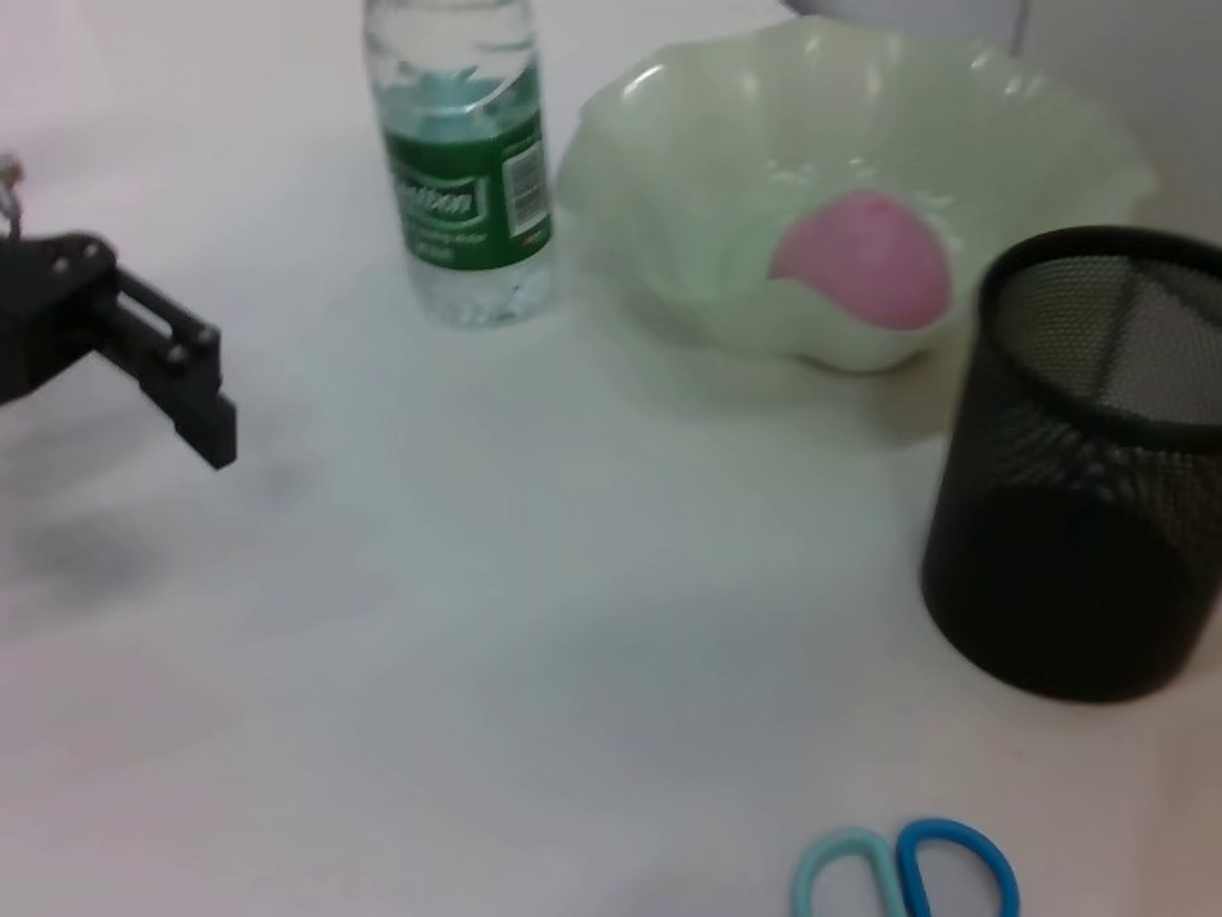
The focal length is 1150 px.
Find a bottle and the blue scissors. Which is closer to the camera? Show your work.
Bottle: at (451, 65), depth ≈ 38.6 cm
Blue scissors: at (902, 887), depth ≈ 28.4 cm
Depths: 28.4 < 38.6
Closer to the camera: blue scissors
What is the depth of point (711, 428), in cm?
41.0
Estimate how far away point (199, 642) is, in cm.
34.5
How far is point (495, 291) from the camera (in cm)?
44.4
